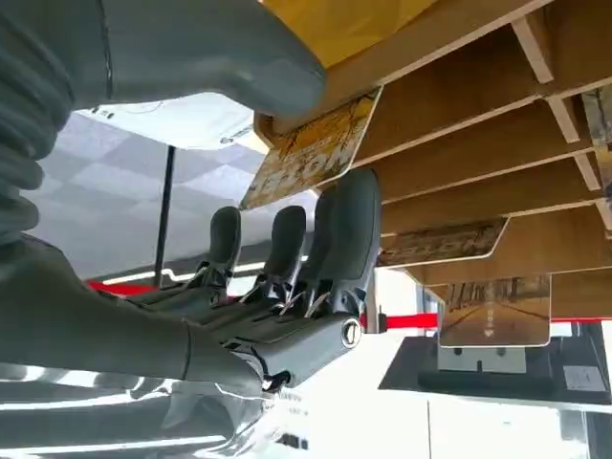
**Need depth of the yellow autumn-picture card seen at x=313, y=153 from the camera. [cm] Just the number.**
14.4

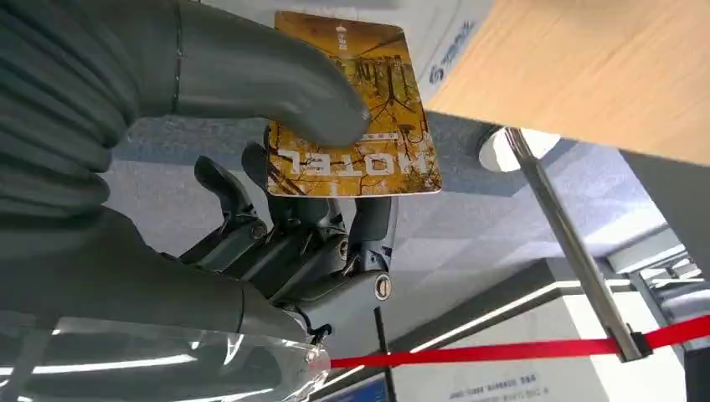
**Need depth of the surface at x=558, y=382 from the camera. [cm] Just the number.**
175.1

